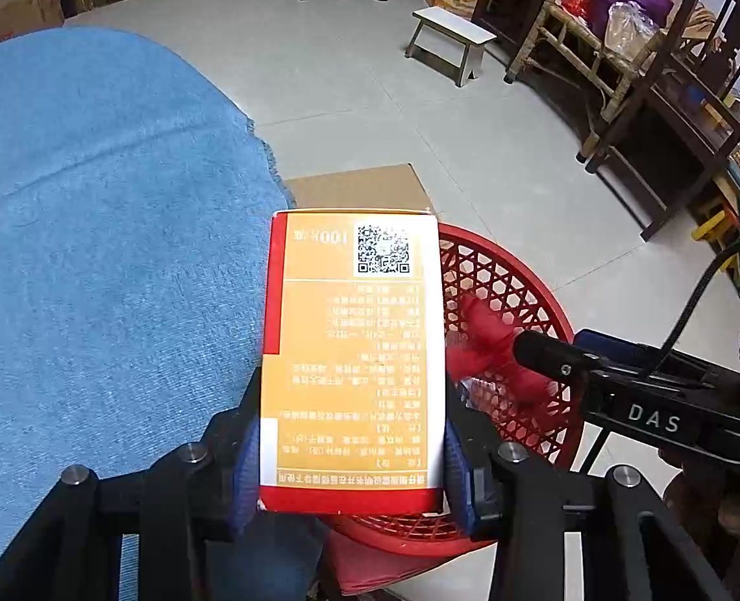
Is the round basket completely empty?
No, it has things in it.

So how far is the point at (605, 6) from the point at (131, 522) in m?
1.692m

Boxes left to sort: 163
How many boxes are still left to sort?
There are 163 boxes left to sort.

For this image, determine the depth of the worktop seen at (56, 220). I need it in m.
0.199m

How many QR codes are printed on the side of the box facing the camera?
There is one QR code.

Report the depth value at the point at (583, 450). I need it in m.
0.819m

What's the distance to the point at (128, 182) from the camera position in m?
0.222m

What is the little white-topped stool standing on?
A pale tiled floor.

